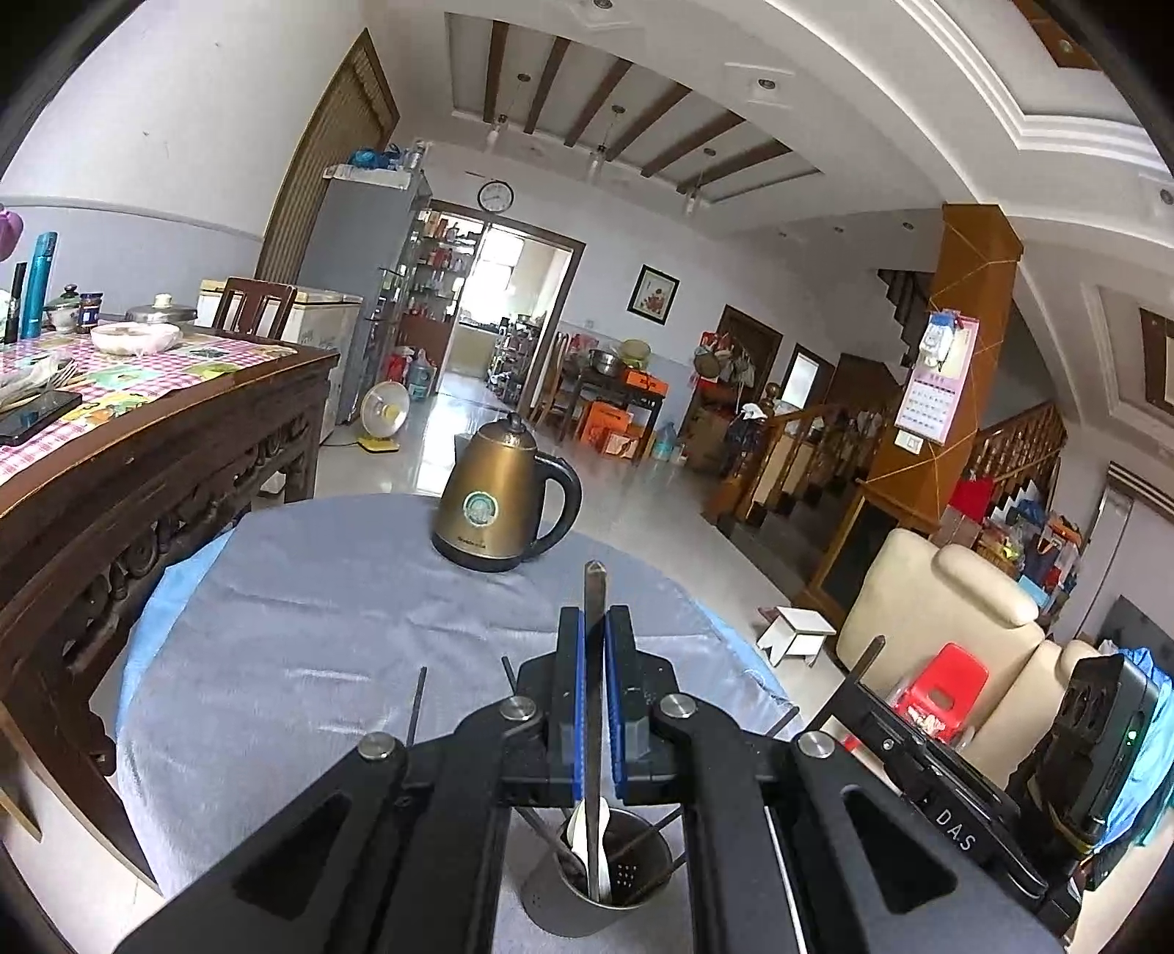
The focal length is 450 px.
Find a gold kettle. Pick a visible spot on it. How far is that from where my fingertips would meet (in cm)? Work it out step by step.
Where the fingertips would meet: at (584, 622), depth ≈ 13.1 cm
Gold kettle: at (486, 514), depth ≈ 63.0 cm
Ahead = object depth − fingertip depth = 63.0 − 13.1 = 49.9 cm
Right of the fingertips ≈ -13.9 cm
Down from the fingertips ≈ -2.0 cm
Distance = √(ahead² + right² + down²) = √(49.9² + (-13.9)² + (-2.0)²) = 51.8 cm
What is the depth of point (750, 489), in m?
3.23
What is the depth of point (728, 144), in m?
2.31
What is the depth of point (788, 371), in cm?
516.6
